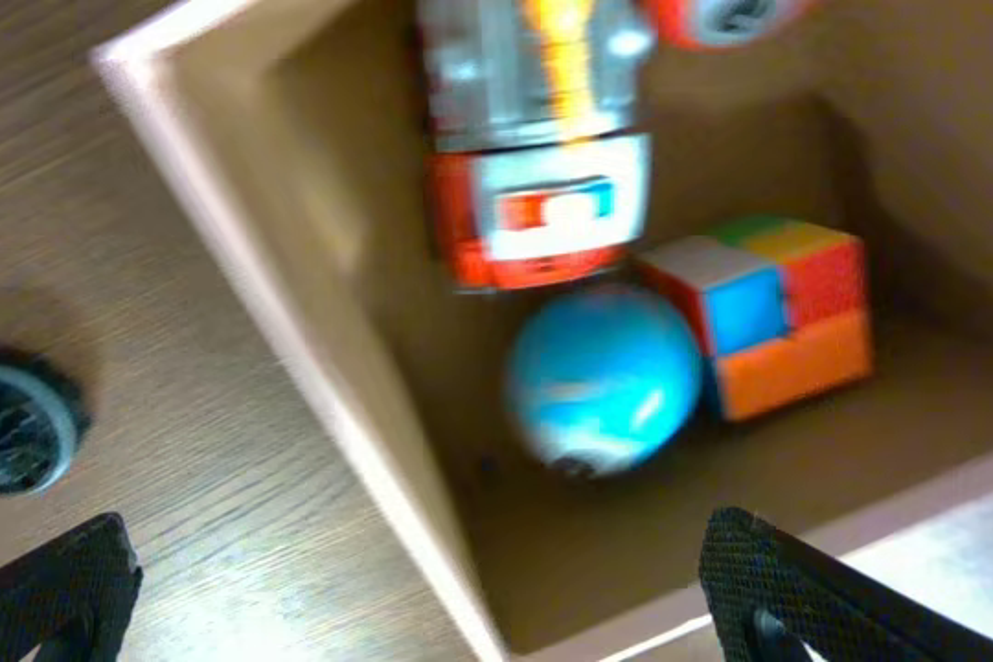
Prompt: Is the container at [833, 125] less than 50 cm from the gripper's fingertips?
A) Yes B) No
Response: A

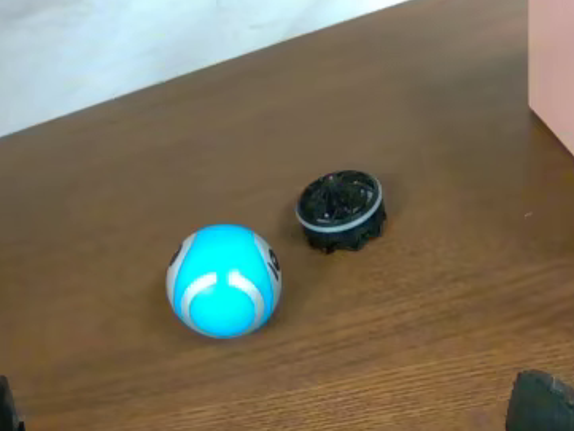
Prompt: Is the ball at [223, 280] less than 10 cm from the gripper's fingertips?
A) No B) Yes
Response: A

